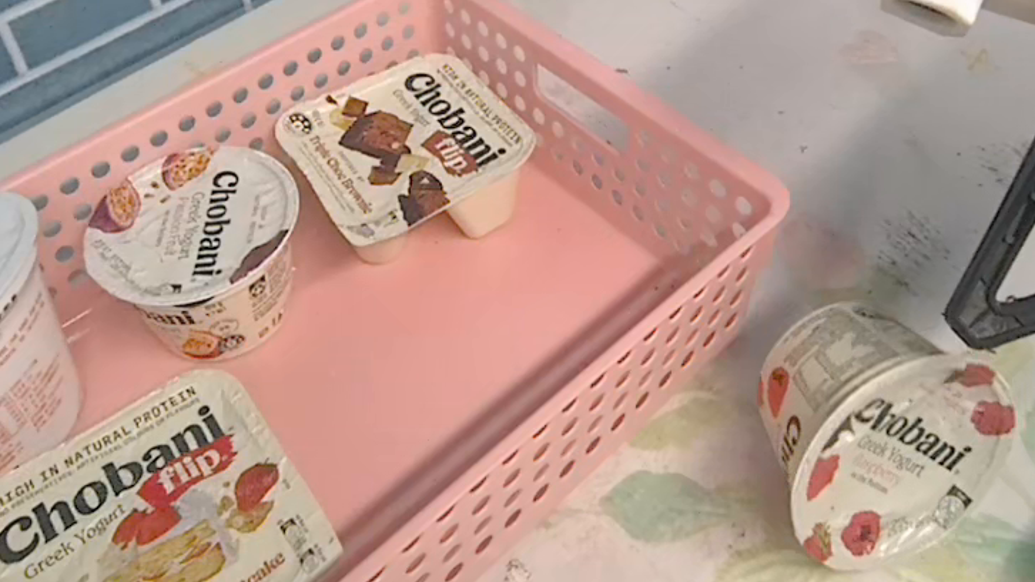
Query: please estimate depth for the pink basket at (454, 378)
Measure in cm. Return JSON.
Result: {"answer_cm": 44.0}
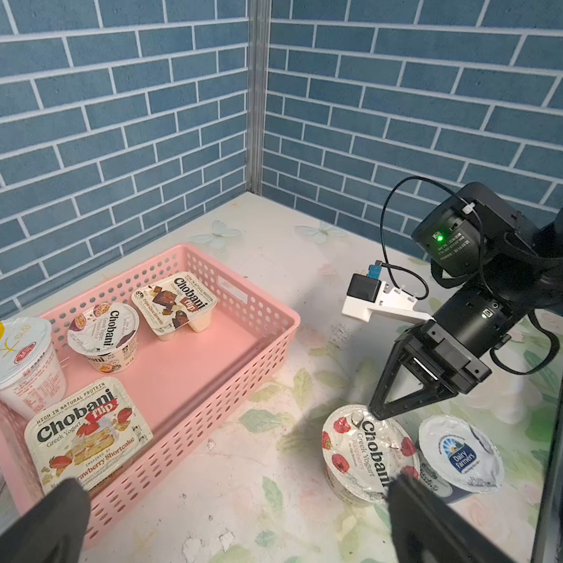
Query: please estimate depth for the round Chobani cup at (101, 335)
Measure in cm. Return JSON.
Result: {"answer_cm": 42.3}
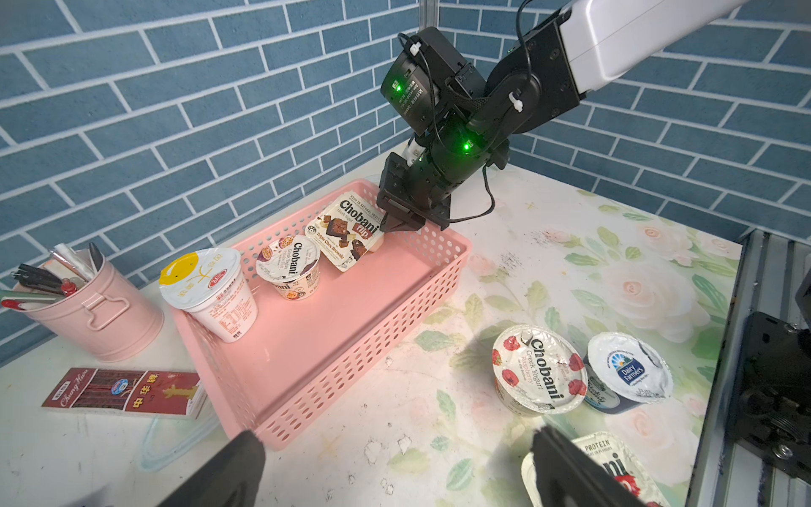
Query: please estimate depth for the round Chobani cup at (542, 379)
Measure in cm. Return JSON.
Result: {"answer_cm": 30.3}
